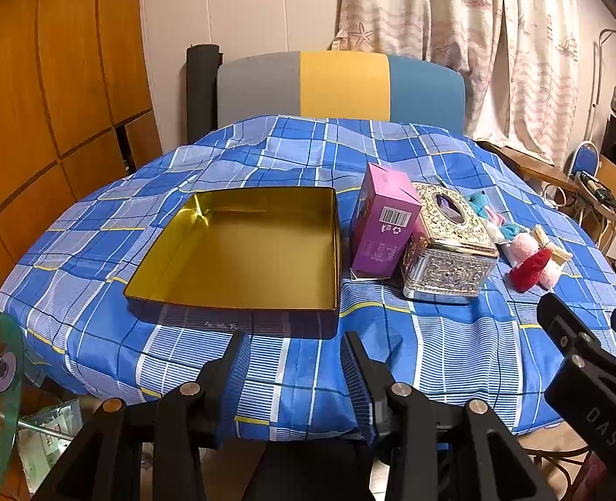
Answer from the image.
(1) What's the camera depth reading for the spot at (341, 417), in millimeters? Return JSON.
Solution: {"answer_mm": 233}
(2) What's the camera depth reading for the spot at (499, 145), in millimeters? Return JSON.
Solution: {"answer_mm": 1011}
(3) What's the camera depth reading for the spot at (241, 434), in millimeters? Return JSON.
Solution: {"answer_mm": 243}
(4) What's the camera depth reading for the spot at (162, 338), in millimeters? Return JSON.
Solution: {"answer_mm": 289}
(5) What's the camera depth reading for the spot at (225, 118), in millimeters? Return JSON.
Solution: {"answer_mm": 1057}
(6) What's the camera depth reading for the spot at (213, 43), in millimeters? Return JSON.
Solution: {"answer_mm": 1014}
